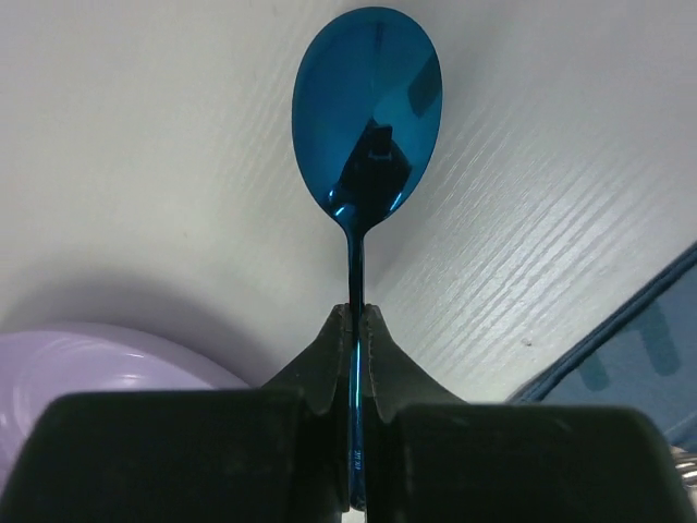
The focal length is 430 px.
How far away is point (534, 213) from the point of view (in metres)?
0.137

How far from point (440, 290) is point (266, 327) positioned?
7.3 centimetres

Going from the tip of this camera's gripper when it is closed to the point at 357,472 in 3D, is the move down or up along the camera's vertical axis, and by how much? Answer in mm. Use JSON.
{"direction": "down", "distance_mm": 39}

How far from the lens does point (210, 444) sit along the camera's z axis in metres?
0.032

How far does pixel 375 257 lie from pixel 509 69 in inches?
2.87

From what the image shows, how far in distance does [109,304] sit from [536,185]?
0.593 feet

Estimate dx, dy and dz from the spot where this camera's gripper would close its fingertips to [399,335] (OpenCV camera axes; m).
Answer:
(0.017, 0.009, 0.017)

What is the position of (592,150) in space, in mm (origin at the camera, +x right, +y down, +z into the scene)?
(71, -33, 126)

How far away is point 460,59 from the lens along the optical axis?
0.400 ft

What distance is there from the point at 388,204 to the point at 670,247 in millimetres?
92

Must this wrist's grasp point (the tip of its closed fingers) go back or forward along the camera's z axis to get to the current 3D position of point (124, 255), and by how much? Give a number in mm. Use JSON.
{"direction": "forward", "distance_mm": 26}

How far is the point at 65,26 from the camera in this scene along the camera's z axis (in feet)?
0.455

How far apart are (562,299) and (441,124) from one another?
0.073m

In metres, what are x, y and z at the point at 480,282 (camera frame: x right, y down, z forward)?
(0.045, 0.007, 0.150)

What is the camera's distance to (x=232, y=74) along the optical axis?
0.136 m

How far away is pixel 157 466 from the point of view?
0.031m

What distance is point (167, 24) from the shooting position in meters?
0.132

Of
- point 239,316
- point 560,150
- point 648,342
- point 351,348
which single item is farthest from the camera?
point 239,316

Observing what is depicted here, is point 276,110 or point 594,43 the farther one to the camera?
point 276,110

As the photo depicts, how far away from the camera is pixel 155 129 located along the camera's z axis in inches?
5.85

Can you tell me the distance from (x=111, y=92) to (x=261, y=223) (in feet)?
0.223

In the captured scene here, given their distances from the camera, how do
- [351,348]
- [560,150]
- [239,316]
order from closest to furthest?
[351,348]
[560,150]
[239,316]

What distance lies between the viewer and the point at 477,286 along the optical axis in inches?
5.95

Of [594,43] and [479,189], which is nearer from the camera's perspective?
[594,43]

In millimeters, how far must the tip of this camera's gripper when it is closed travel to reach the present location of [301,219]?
40

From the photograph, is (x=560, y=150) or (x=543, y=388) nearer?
(x=560, y=150)

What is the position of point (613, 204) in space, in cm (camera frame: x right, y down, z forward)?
(8.1, -1.8, 13.1)
